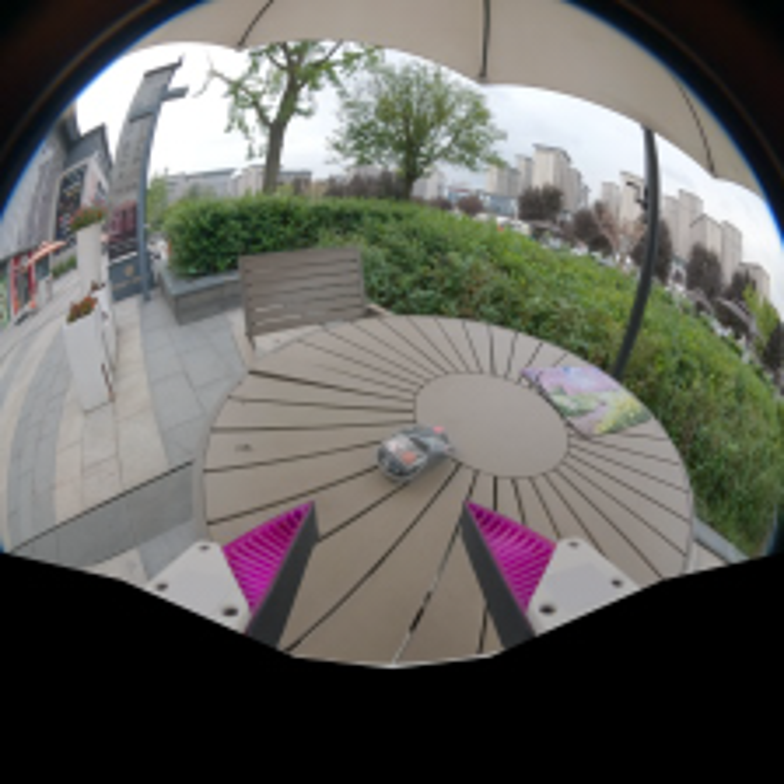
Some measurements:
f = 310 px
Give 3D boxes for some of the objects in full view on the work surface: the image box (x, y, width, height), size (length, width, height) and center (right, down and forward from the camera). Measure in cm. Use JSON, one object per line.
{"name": "clear plastic package", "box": [378, 427, 77, 56], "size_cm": [9.0, 5.3, 2.4], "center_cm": [2.7, 7.2, 35.3]}

